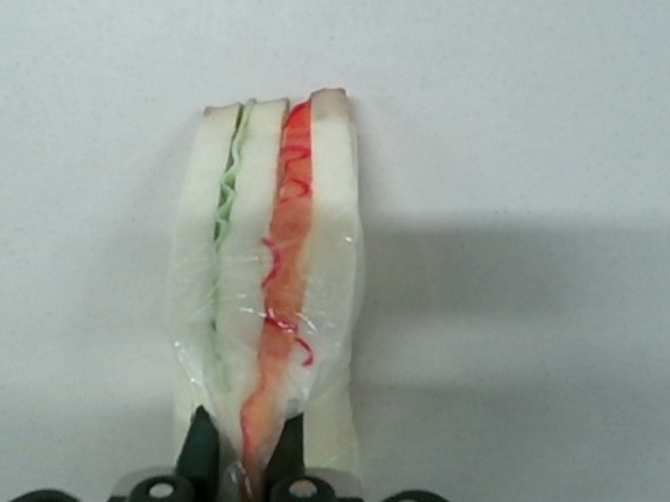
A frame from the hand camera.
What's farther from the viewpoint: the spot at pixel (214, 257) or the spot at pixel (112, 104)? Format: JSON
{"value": "spot at pixel (112, 104)"}
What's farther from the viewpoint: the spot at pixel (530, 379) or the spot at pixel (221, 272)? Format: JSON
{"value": "spot at pixel (530, 379)"}
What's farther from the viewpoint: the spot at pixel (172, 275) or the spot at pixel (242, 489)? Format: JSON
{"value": "spot at pixel (172, 275)"}
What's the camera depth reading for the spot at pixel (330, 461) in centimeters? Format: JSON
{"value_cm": 14.9}
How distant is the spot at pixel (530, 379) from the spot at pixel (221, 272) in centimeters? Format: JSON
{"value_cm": 12.3}
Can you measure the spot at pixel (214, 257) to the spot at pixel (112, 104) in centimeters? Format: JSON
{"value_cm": 7.9}
